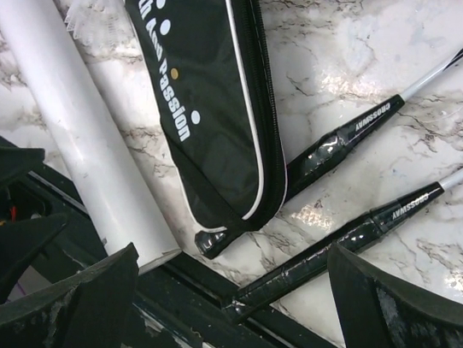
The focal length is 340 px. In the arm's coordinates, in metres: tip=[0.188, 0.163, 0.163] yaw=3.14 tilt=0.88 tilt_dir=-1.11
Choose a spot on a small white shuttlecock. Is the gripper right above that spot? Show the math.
Small white shuttlecock: at (100, 23)
Where the gripper would land: (324, 211)
Error right in the picture: about -0.252 m
Error up in the picture: about 0.202 m
Picture right, in the arm's axes = (cos(yaw), sin(yaw)) = (cos(3.14), sin(3.14)) = (-1.000, 0.002)
Picture up, in the arm's axes = (-sin(yaw), cos(yaw)) = (-0.002, -1.000)
Move = error right * picture right + error up * picture up = -0.252 * (-1.000, 0.002) + 0.202 * (-0.002, -1.000) = (0.252, -0.203) m
Goal = tip + move = (0.188, 0.163) + (0.252, -0.203) = (0.440, -0.040) m
Distance to move = sqrt(0.252^2 + (-0.203)^2) = 0.324 m
Lined up (within 0.02 m)? 0.324 >= 0.02, so no
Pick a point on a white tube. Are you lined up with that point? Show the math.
White tube: at (125, 213)
Where the gripper would land: (324, 211)
Error right in the picture: about -0.173 m
Error up in the picture: about -0.002 m
Picture right, in the arm's axes = (cos(yaw), sin(yaw)) = (cos(3.14), sin(3.14)) = (-1.000, 0.002)
Picture up, in the arm's axes = (-sin(yaw), cos(yaw)) = (-0.002, -1.000)
Move = error right * picture right + error up * picture up = -0.173 * (-1.000, 0.002) + (-0.002) * (-0.002, -1.000) = (0.173, 0.002) m
Goal = tip + move = (0.188, 0.163) + (0.173, 0.002) = (0.361, 0.165) m
Distance to move = sqrt(0.173^2 + 0.002^2) = 0.173 m
Lined up (within 0.02 m)? 0.173 >= 0.02, so no
